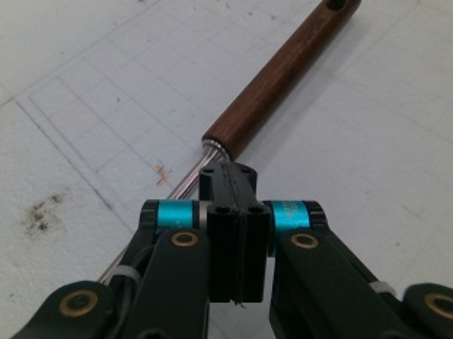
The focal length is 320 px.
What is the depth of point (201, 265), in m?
0.062
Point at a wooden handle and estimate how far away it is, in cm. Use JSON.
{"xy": [238, 125], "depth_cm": 13.2}
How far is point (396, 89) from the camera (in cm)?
15.1
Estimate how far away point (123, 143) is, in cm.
15.4
